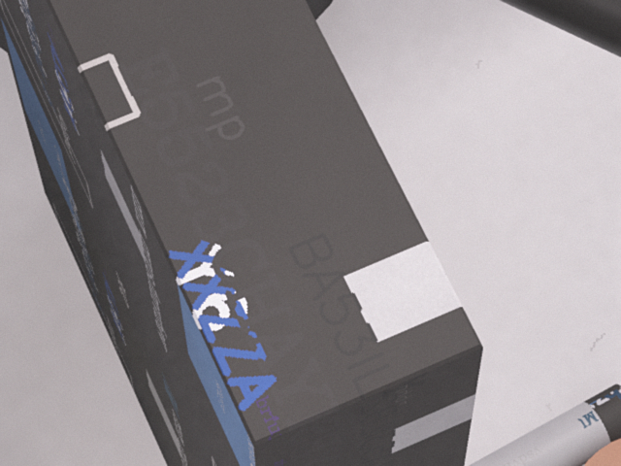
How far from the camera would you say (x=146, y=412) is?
0.809m

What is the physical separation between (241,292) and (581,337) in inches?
12.32

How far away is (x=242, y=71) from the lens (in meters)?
0.563

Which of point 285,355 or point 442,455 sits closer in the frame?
point 285,355

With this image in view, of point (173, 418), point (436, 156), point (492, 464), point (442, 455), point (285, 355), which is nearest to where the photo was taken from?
point (285, 355)

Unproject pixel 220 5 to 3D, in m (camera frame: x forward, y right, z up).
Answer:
(0.569, -0.021, 0.053)

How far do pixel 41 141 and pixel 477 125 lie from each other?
17.3 cm

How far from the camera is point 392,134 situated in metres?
0.864

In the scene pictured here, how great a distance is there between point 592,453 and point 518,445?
0.025 metres

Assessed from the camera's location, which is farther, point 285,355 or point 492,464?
point 492,464

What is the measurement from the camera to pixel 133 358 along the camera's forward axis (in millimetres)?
766

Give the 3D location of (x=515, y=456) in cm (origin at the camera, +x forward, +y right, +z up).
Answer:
(79.8, 6.7, -7.4)

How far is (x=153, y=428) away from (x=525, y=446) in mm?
123

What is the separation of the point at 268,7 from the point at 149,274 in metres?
0.075

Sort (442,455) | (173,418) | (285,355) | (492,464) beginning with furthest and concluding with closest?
(492,464), (173,418), (442,455), (285,355)

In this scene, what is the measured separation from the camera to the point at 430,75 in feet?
2.866

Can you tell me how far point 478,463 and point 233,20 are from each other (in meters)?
0.274

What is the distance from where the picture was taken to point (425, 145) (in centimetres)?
86.3

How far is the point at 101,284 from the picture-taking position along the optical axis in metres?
0.771

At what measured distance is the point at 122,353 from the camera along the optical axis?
0.804 meters

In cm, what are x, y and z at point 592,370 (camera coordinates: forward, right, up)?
(82.8, 9.6, -4.7)

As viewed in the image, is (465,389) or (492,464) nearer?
(465,389)

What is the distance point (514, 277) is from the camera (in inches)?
33.16
